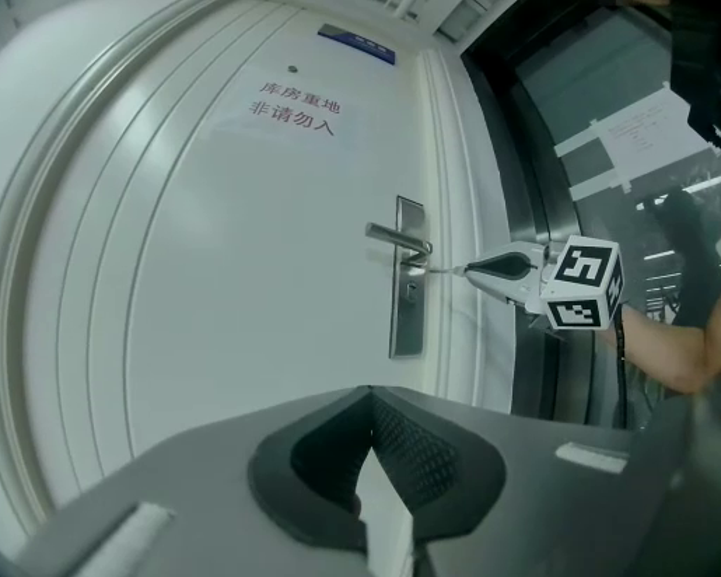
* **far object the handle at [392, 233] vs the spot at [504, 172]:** The spot at [504, 172].
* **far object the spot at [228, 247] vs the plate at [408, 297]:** The plate at [408, 297].
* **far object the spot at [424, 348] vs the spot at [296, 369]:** The spot at [424, 348].
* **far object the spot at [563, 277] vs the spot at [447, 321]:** The spot at [447, 321].
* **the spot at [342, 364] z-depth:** 34.6 cm.
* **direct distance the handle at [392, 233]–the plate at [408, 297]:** 13.2 cm.
